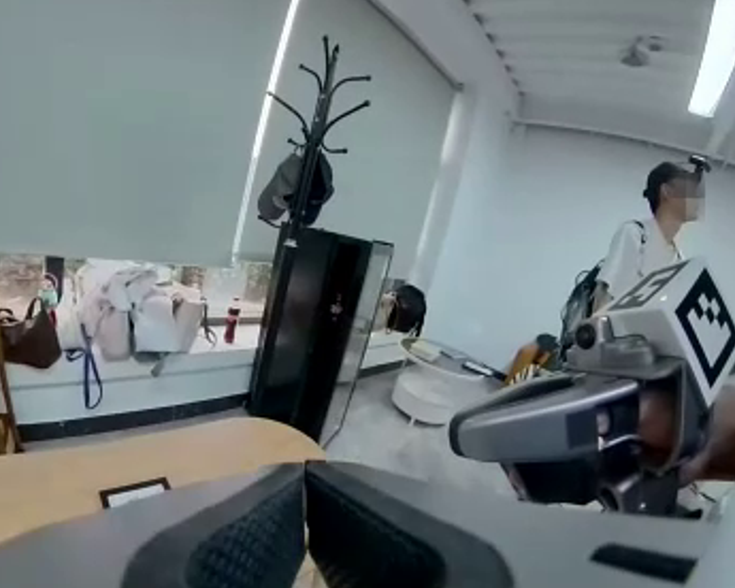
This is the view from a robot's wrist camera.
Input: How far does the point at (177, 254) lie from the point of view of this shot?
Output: Maybe 128.9 cm.
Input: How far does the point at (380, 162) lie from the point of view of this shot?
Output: Maybe 209.0 cm.
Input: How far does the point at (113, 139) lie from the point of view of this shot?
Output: Maybe 93.2 cm.
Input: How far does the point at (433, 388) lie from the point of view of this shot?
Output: Maybe 211.0 cm.
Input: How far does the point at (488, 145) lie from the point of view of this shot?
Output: Maybe 285.7 cm.
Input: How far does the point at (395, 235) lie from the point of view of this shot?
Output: Maybe 246.9 cm.
